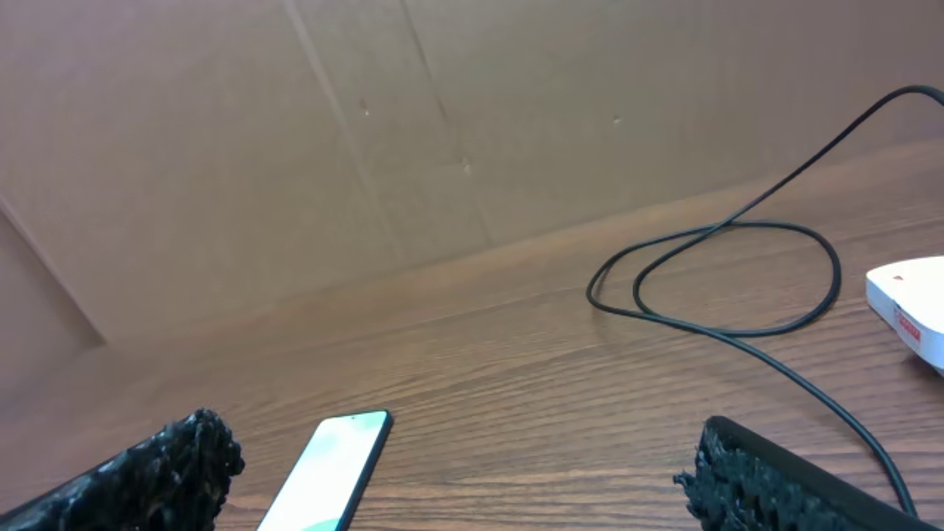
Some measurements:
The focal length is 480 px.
Quick one: tapping the white adapter near x=903, y=282 to move it nearer the phone near x=326, y=484. left or right side, as seen in the image?

right

Which side, left or right, should the arm veer to avoid clipping the white adapter near x=903, y=282?

left

